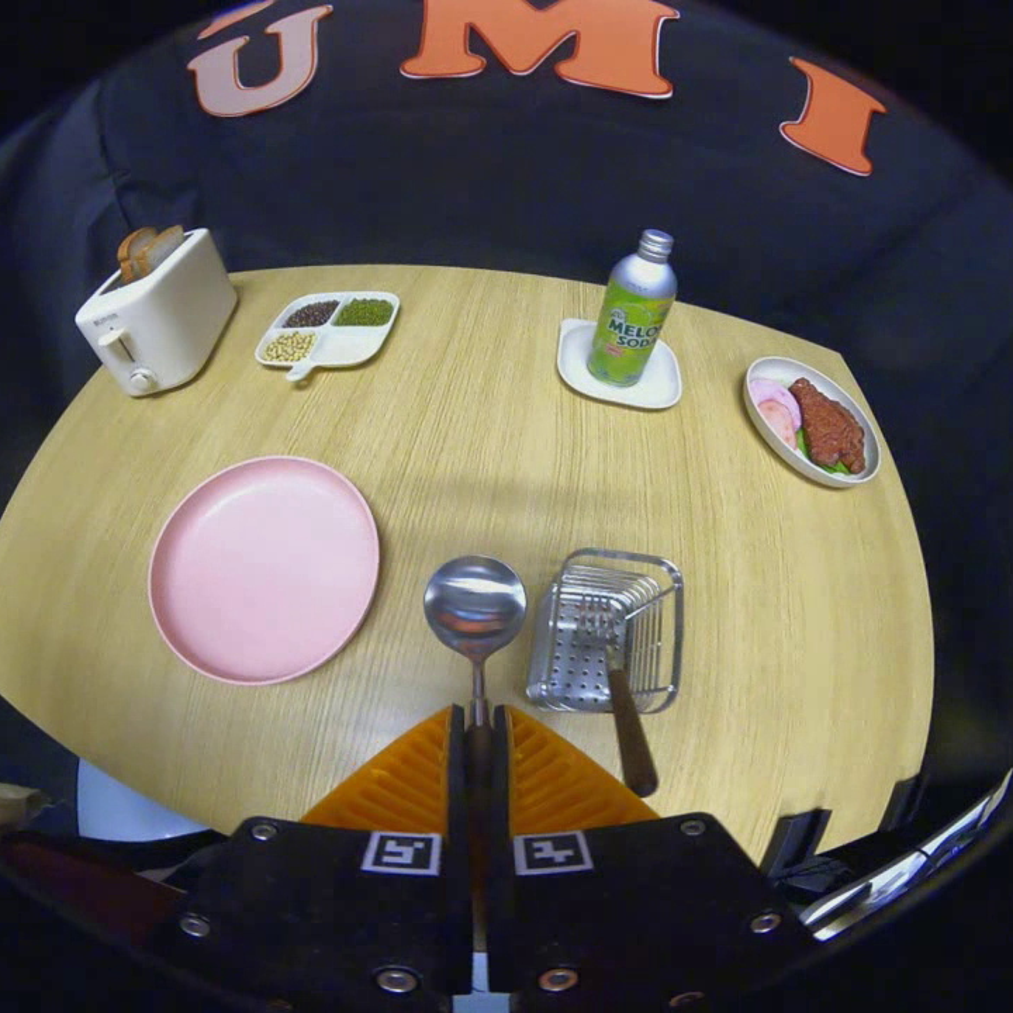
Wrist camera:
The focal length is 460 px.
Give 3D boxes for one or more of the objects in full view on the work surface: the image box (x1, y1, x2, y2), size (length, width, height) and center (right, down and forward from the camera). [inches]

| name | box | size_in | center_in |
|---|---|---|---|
| metal wire basket | [526, 549, 684, 713] | [5.4, 4.4, 1.3] | [3.0, 3.7, 12.3] |
| pink plate | [149, 456, 380, 685] | [8.4, 8.0, 0.7] | [-7.9, 1.9, 13.0] |

